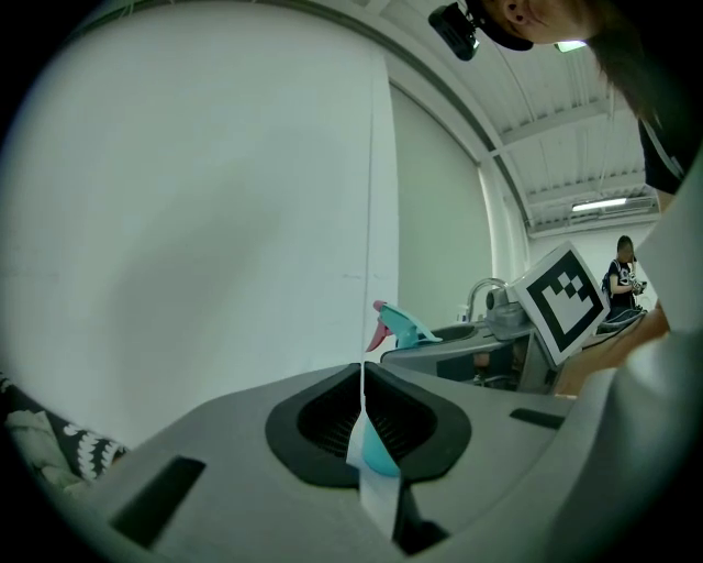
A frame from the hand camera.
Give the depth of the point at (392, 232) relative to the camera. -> 40.0 cm.
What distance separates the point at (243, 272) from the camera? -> 23.7 cm.
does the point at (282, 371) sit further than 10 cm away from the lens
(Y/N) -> Y.
